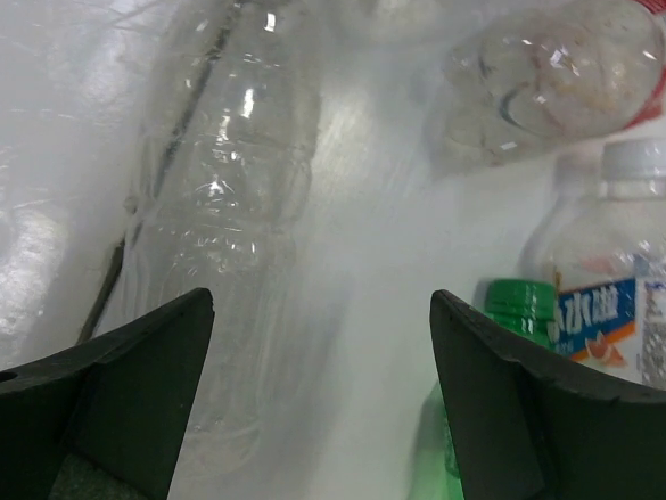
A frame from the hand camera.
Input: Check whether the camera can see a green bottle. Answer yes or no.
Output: yes
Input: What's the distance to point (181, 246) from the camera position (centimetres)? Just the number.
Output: 20.1
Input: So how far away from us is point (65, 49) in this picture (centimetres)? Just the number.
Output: 17.9
